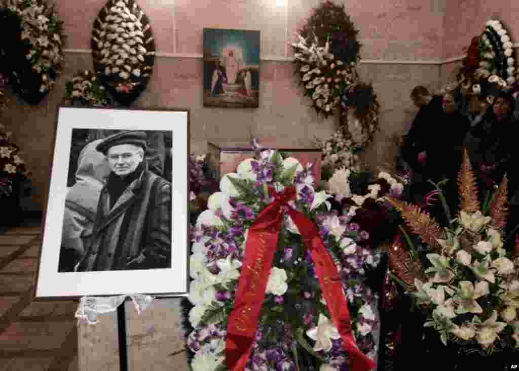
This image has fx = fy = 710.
the framed black and white photograph located at (117, 204) width across - 0.48 m.
the white lace cloth on easel located at (108, 305) len - 0.26 m.
distance camera to the white lace cloth on easel located at (108, 305) - 2.33 m.
viewer distance to the framed black and white photograph located at (117, 204) - 2.40 m.
